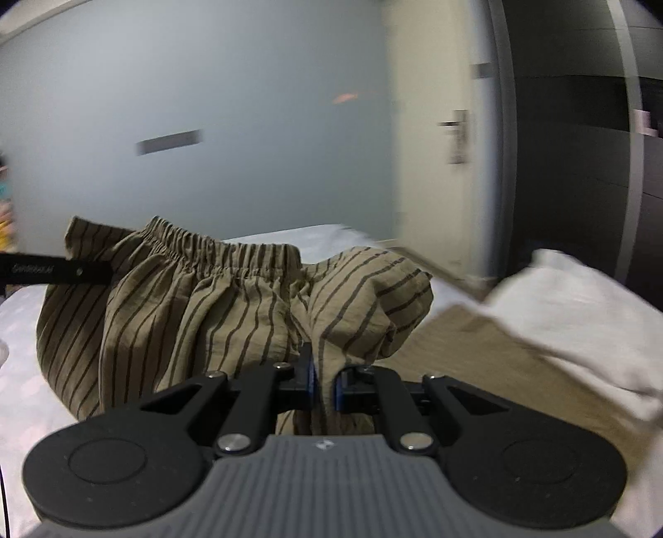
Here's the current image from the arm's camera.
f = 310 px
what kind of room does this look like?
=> it looks like a bedroom with a plain painted wall and a closed door.
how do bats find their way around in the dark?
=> many bats make high-pitched sounds and listen for the echoes.
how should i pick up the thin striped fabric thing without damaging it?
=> pinch a fold gently, don't yank
Which would the camera see as farther away: the point at x=580, y=314 or the spot at pixel x=267, y=85?
=> The spot at pixel x=267, y=85
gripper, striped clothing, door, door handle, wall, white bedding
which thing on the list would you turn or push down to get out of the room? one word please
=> handle
